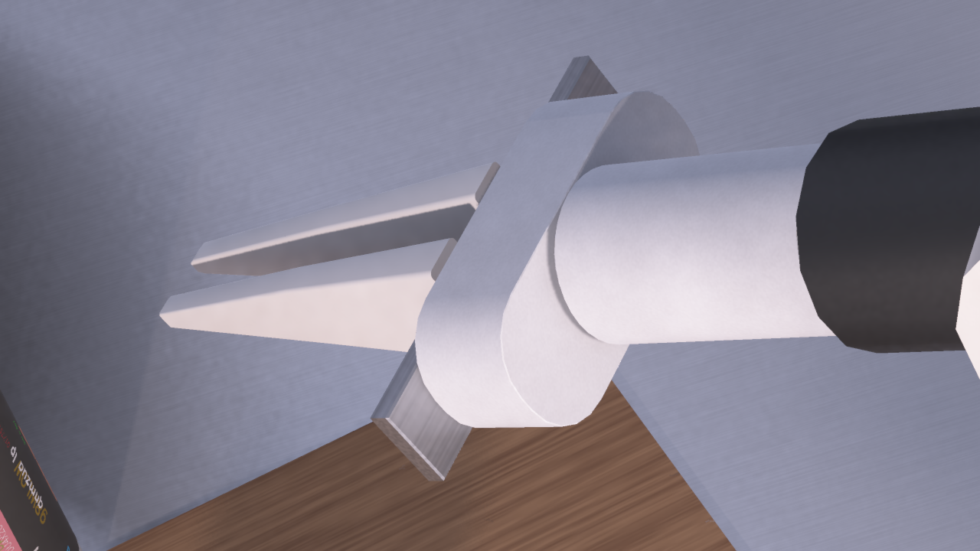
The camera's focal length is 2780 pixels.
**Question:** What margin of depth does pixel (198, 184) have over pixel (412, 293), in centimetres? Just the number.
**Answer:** 46.7

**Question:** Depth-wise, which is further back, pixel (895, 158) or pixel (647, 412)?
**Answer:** pixel (647, 412)

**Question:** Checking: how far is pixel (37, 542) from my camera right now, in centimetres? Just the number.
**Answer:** 92.7

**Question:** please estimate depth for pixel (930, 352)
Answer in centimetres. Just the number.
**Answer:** 95.4

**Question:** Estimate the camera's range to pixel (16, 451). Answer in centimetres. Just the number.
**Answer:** 91.5

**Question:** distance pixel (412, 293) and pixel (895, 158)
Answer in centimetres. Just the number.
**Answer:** 14.4

